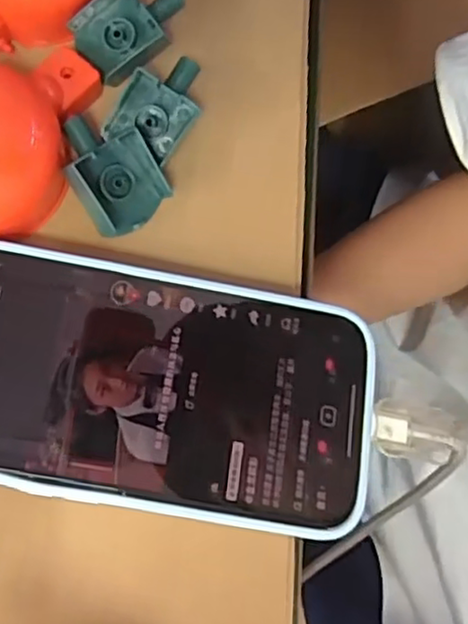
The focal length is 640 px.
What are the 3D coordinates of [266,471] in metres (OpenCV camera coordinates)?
(0.009, 0.049, 0.216)

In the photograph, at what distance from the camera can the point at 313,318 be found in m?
0.228

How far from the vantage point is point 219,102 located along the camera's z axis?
0.249 metres

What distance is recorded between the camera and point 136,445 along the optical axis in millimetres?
209

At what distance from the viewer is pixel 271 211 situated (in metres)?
0.244

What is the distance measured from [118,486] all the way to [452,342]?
0.909ft

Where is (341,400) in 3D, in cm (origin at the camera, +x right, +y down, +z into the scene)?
(3.5, 2.8, 22.5)

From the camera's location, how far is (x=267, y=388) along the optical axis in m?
0.220

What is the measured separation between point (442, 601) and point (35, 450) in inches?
11.98

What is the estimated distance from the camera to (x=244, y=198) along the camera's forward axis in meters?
0.243

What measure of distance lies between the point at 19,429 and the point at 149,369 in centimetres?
4.5

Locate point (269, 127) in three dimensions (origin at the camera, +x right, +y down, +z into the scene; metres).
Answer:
(0.014, -0.075, 0.252)

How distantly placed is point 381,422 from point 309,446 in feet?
0.088

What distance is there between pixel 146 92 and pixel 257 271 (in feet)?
0.254

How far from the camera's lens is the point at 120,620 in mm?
211

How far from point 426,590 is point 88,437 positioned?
0.292 metres

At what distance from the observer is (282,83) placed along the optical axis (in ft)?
0.840

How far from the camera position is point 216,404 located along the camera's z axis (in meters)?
0.216
